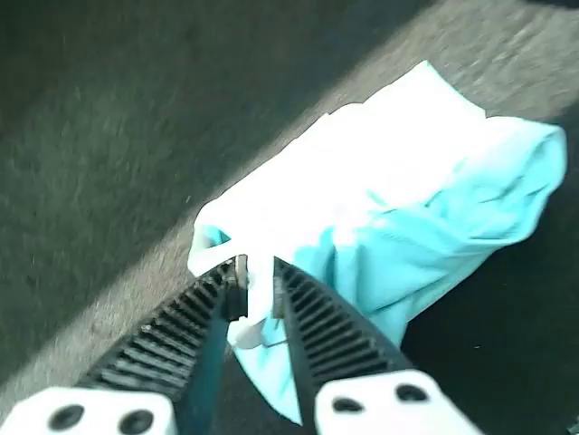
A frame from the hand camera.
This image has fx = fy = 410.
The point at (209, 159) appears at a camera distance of 0.20 m.
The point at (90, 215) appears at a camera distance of 0.21 m.
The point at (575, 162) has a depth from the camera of 0.19 m.
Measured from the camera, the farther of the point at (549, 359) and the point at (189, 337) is the point at (549, 359).
